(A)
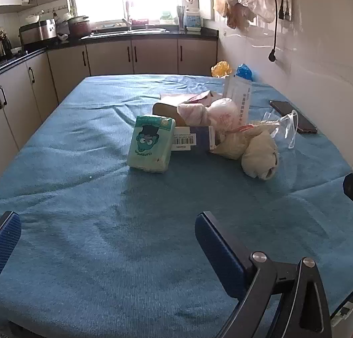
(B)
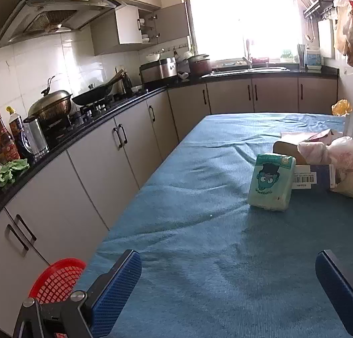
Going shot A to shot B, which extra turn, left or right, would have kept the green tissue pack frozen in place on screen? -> right
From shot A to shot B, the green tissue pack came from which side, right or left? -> left
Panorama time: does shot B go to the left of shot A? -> yes
